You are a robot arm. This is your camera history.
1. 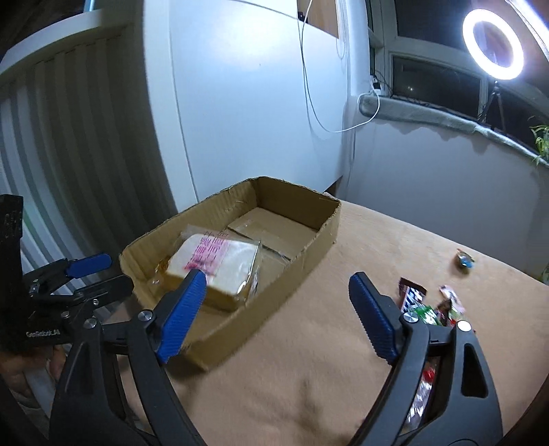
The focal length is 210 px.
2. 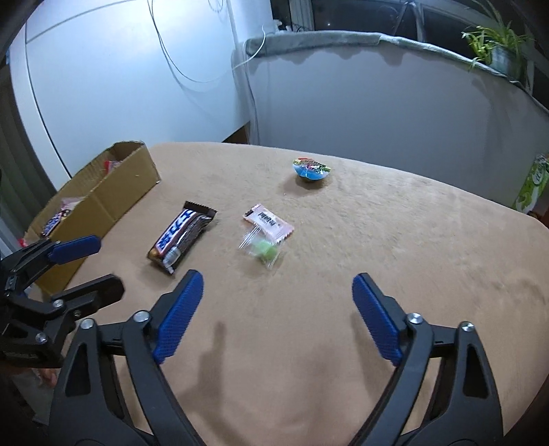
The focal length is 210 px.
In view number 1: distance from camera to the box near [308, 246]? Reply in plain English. It's roughly 212 mm from the lens.
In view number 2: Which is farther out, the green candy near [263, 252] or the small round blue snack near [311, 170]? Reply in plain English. I'd go with the small round blue snack.
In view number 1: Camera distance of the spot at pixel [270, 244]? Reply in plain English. The camera is 304 mm from the spot at pixel [270, 244].
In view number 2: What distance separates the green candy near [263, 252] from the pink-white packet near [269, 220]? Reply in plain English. I'd say 37 mm.
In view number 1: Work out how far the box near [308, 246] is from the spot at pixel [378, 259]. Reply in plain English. About 128 mm apart.
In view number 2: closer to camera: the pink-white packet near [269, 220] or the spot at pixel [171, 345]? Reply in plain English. It's the spot at pixel [171, 345].
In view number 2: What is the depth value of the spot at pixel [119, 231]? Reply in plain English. 218 mm, roughly.
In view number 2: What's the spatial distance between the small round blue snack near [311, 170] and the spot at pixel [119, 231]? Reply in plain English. ~250 mm
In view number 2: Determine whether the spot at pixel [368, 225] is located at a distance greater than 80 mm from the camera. Yes.
